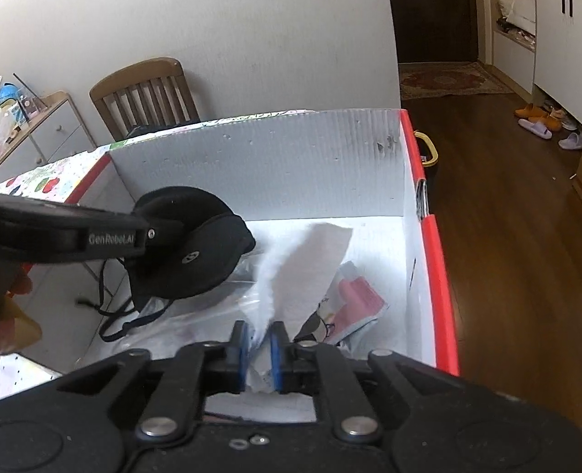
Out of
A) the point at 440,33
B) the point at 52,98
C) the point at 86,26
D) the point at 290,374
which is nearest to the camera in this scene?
the point at 290,374

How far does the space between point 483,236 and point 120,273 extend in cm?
124.6

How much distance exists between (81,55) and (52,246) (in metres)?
1.34

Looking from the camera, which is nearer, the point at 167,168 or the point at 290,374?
the point at 290,374

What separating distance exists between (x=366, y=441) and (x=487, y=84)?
8.951ft

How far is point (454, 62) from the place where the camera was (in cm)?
233.6

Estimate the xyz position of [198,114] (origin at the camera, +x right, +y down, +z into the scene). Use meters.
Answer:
(-0.318, -0.431, 1.111)

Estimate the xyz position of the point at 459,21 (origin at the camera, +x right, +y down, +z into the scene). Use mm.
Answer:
(1390, -1716, 2076)

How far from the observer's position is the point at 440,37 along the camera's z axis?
219.4 centimetres

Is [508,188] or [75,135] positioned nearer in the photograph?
[75,135]

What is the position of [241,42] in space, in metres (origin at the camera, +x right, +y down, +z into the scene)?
(-0.156, -0.663, 1.017)

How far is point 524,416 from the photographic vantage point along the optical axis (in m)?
0.05

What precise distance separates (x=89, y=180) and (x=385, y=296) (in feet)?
0.89

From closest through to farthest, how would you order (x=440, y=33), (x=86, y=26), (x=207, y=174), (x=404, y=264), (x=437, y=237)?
(x=437, y=237), (x=404, y=264), (x=207, y=174), (x=86, y=26), (x=440, y=33)

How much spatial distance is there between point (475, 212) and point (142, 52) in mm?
1421

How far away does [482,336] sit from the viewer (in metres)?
0.89

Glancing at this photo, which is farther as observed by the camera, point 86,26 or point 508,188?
point 508,188

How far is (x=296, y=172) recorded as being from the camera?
283 mm

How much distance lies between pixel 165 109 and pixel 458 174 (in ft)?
4.21

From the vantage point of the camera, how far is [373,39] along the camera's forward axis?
0.99 meters

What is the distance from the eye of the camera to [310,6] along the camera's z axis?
920 mm

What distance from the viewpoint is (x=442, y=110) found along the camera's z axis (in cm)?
186.1

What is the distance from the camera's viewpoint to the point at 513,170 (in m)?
1.38
